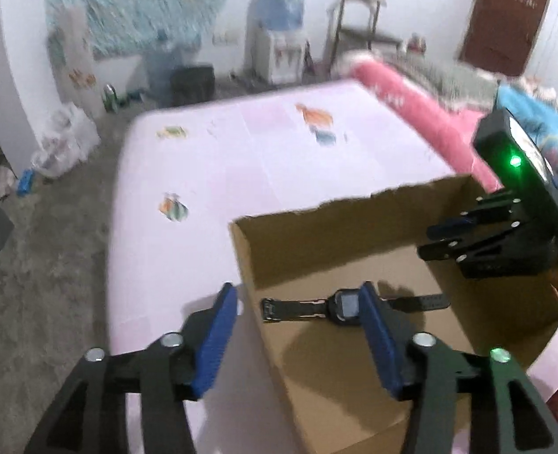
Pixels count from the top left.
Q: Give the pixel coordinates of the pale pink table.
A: [230, 170]
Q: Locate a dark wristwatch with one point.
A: [343, 305]
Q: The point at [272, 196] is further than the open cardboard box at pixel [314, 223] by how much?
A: 133 millimeters
